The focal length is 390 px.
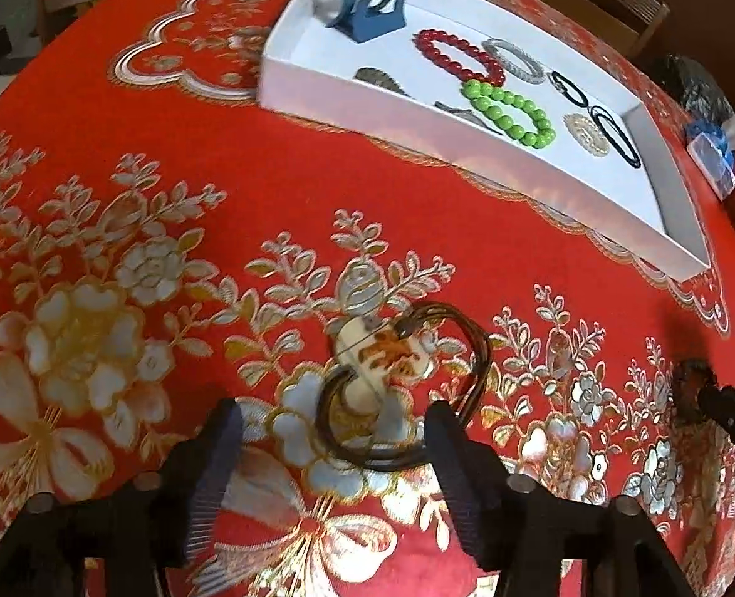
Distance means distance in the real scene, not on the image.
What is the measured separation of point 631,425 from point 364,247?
0.591ft

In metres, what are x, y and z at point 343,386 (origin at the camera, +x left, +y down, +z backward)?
(0.008, 0.032, -0.137)

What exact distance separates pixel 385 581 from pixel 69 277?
6.62 inches

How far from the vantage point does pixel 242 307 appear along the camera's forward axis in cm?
13.6

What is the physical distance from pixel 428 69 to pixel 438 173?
96 millimetres

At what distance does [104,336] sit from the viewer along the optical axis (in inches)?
4.57

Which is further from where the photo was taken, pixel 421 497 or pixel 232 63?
pixel 232 63

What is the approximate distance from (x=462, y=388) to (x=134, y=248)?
0.467 ft

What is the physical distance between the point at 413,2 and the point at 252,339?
320 mm

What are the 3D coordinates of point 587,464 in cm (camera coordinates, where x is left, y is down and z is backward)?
(-11.1, 8.0, -15.7)

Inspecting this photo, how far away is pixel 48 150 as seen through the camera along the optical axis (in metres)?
0.132

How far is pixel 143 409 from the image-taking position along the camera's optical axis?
0.367 ft

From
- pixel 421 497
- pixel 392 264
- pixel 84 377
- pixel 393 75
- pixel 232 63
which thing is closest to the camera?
pixel 84 377

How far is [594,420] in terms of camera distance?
167 mm

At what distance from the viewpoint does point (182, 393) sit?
0.118 meters

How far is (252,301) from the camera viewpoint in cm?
13.8

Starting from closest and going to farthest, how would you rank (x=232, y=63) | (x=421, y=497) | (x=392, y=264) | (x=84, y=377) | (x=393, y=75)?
(x=84, y=377), (x=421, y=497), (x=392, y=264), (x=232, y=63), (x=393, y=75)

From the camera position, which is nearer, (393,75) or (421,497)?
(421,497)

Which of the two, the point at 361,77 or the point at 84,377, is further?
the point at 361,77

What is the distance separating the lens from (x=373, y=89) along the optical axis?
0.156 meters

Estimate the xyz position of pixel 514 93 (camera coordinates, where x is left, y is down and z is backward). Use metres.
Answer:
(-0.113, -0.155, -0.248)

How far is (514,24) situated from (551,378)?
1.024 ft

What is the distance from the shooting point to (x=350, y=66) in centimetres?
20.4
